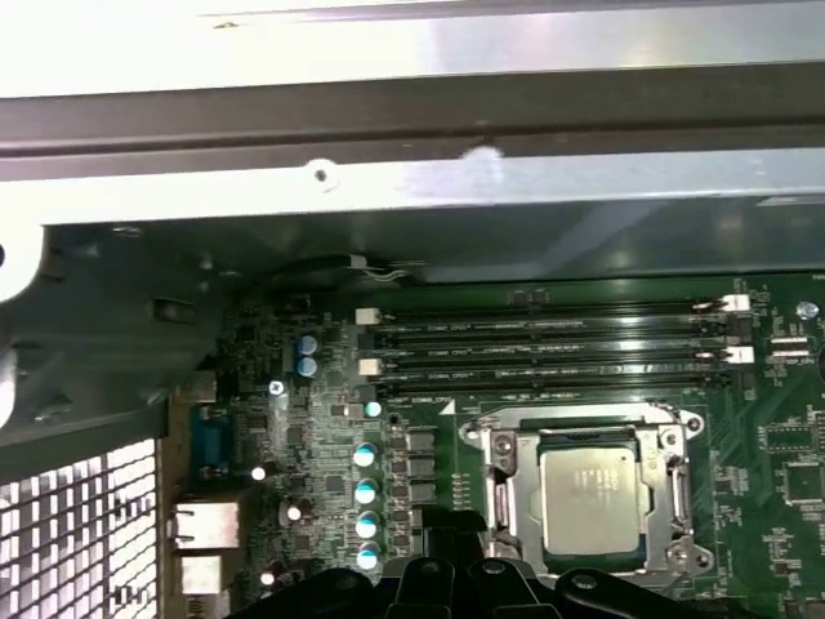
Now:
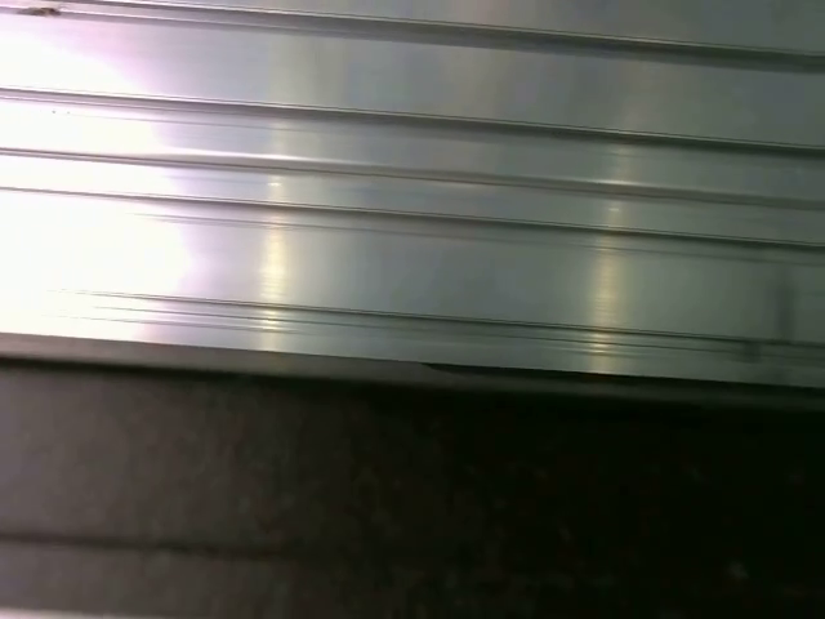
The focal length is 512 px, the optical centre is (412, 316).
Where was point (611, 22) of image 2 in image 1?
out of view
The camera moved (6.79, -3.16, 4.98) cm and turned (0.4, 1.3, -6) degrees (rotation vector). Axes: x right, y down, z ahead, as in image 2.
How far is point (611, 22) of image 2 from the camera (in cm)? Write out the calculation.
Match in image 1: out of view, so can't triangulate
Depth ≈ 20.2 cm
